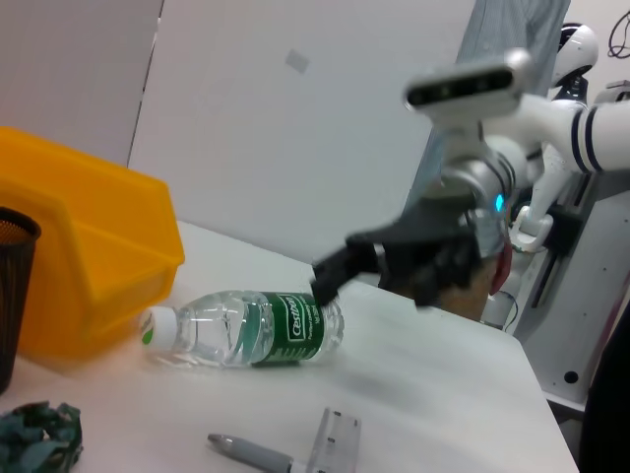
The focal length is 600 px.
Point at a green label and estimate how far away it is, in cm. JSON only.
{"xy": [298, 320], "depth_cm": 50.6}
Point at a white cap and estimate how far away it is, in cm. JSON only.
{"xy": [158, 320], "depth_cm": 44.3}
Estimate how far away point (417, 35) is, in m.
0.802
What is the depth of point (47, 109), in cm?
74.3
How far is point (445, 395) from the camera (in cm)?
57.1
